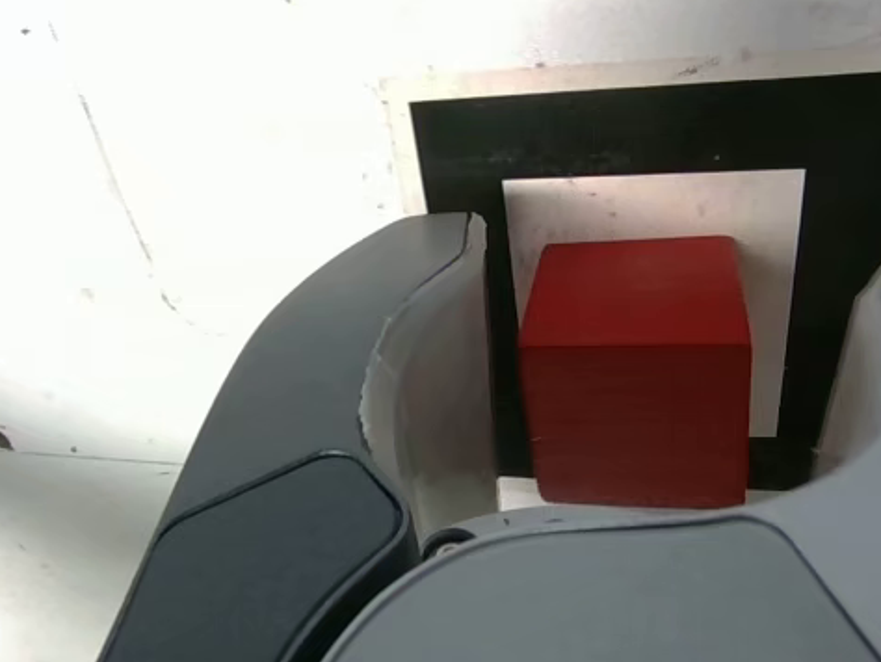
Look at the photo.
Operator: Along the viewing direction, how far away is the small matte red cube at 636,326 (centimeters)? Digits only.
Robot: 13.0
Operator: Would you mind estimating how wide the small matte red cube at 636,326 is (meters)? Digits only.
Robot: 0.040
